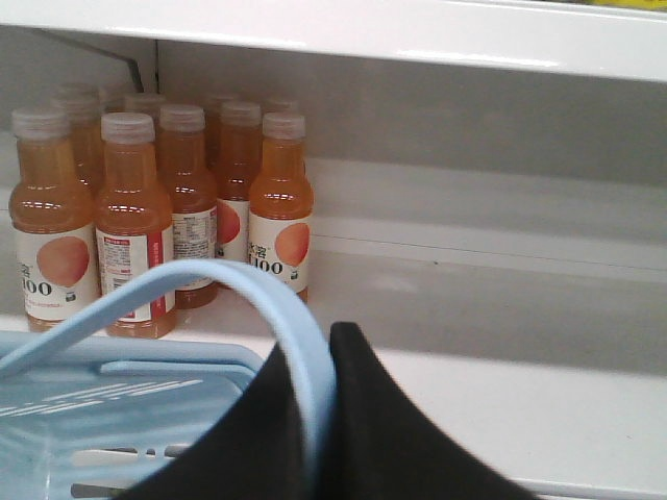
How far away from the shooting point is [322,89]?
0.621m

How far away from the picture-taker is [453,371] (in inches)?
18.70

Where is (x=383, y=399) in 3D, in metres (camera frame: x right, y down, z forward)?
(0.010, 0.029, 0.087)

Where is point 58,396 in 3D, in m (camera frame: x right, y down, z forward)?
(-0.168, 0.108, 0.330)

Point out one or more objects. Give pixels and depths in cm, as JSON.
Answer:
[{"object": "light blue basket", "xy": [115, 417], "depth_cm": 34.5}]

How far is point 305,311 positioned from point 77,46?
1.915 feet

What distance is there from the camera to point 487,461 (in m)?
0.383

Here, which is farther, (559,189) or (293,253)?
(559,189)

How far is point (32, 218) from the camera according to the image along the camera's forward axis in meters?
0.429

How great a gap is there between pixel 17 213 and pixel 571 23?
41.8 cm

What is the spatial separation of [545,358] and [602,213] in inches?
9.56

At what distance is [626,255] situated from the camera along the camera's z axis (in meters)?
0.667

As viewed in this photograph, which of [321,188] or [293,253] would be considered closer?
[293,253]

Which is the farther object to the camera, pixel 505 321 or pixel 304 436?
pixel 505 321

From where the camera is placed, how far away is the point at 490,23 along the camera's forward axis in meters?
0.237

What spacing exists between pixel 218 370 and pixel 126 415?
0.102m

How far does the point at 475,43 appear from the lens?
0.239m

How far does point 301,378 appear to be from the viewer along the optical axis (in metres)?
0.091
